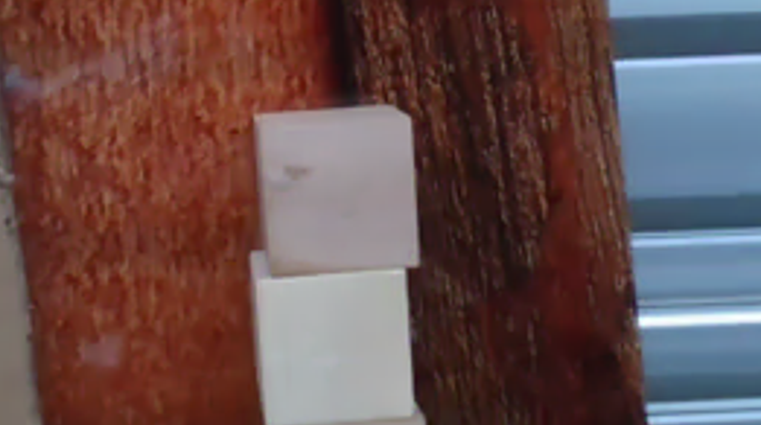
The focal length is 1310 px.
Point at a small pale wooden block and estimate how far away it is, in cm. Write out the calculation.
Position in the image: (339, 211)
Edge pixels: (332, 112), (344, 268)
Size in pixels = sqrt((344 - 332)**2 + (268 - 112)**2) = 156 px
Physical size ~ 3.1 cm
Depth = focal length * physical size / size in pixels = 1310 * 3.1 / 156 = 26.0 cm
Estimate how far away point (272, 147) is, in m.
0.254
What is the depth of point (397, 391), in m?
0.259
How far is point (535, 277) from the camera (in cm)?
28.9
